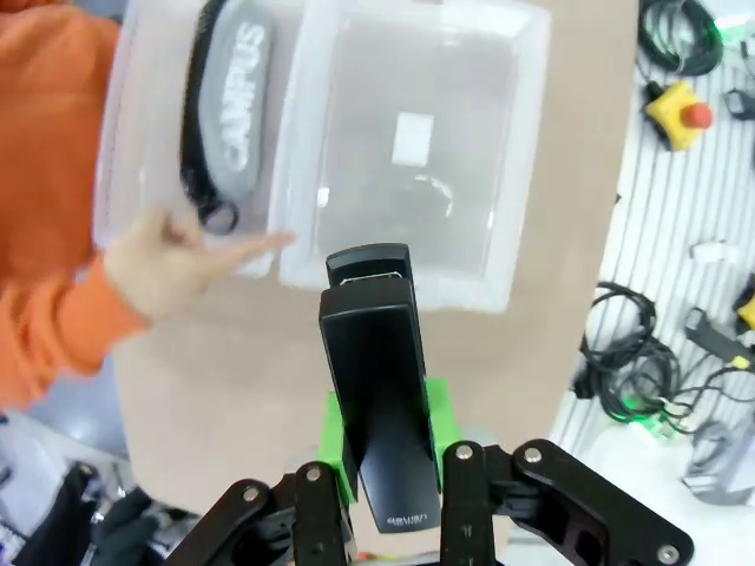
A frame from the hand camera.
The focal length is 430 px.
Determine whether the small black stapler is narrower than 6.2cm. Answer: Yes
